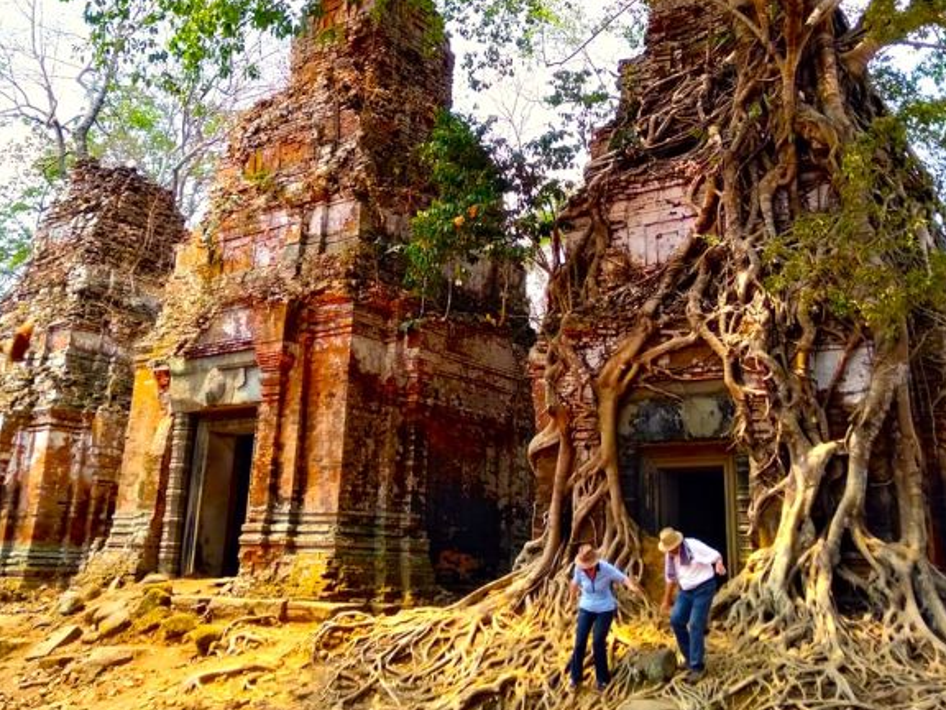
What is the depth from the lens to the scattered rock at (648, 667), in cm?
675.4
